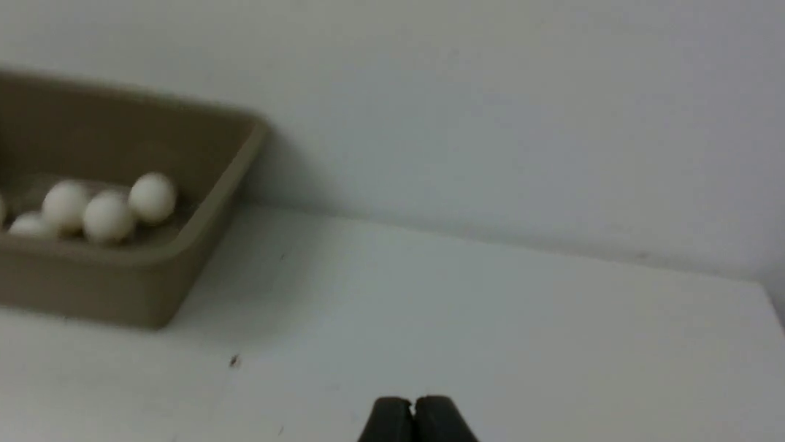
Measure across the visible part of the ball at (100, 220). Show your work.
True span ≈ 4.1 cm
Edge pixels: (83, 228), (129, 208)
Apparent span = √((129 - 83)² + (228 - 208)²) = 50 px
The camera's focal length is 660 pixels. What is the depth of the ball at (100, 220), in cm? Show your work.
Depth = focal length × true span / apparent span = 660 × 4.1 / 50 = 54.1 cm
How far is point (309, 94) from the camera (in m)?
0.600
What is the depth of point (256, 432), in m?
0.455
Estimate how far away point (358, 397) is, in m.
0.486
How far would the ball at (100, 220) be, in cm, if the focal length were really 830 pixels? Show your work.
Depth = focal length × true span / apparent span = 830 × 4.1 / 50 = 68.1 cm
